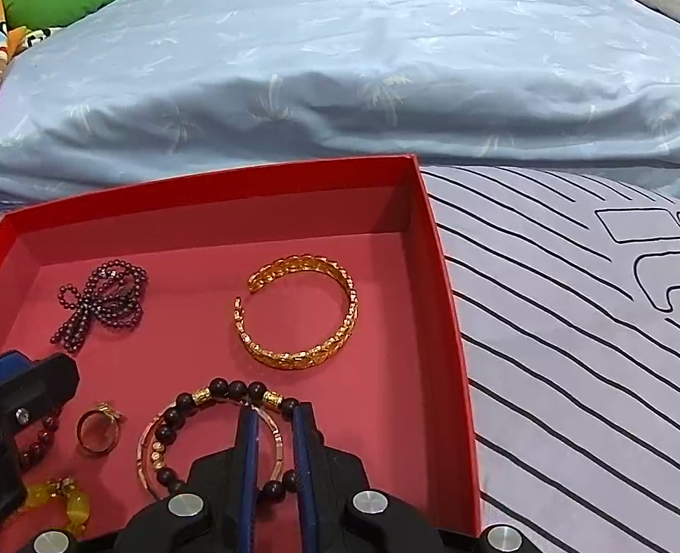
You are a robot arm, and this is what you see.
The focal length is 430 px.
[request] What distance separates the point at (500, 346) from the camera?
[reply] 7.1 inches
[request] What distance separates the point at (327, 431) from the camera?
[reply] 6.4 inches
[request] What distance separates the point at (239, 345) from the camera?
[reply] 7.5 inches
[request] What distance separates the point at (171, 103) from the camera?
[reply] 12.5 inches
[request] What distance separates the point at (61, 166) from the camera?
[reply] 13.5 inches
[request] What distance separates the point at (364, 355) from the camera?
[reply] 7.2 inches
